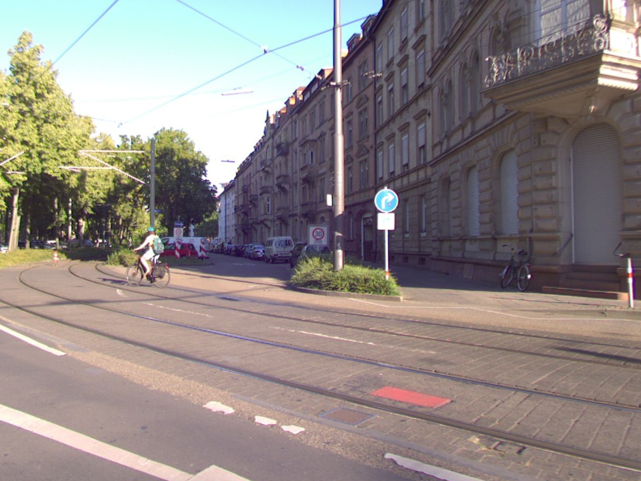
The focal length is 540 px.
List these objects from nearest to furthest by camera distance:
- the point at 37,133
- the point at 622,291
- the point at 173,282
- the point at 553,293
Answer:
the point at 622,291
the point at 553,293
the point at 173,282
the point at 37,133

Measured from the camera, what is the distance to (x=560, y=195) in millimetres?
14642

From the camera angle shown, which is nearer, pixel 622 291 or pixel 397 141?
pixel 622 291

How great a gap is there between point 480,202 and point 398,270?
995 centimetres

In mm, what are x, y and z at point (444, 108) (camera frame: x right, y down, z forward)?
(5310, -5591, 24569)

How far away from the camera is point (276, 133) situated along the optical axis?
71.8m

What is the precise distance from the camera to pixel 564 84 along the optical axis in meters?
13.0

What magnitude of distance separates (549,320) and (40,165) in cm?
3832

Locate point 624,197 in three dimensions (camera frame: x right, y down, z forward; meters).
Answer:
(6.90, -0.98, 13.68)

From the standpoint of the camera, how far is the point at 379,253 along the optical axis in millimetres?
37368

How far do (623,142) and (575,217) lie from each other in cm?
221

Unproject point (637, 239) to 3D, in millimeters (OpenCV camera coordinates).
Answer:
(6824, -46, 13052)

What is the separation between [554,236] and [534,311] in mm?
3043

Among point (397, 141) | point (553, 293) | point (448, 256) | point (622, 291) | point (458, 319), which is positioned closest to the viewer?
point (458, 319)

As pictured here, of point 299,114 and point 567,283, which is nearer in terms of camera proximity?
point 567,283

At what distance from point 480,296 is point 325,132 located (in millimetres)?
37228

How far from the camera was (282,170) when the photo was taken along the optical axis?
68.1 m

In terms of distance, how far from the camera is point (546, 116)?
14.9 m

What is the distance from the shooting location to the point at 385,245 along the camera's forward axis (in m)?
35.5

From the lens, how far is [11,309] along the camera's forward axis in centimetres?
1048

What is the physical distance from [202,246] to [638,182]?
2730cm

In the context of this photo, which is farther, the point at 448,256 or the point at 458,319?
the point at 448,256

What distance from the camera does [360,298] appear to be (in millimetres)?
14473
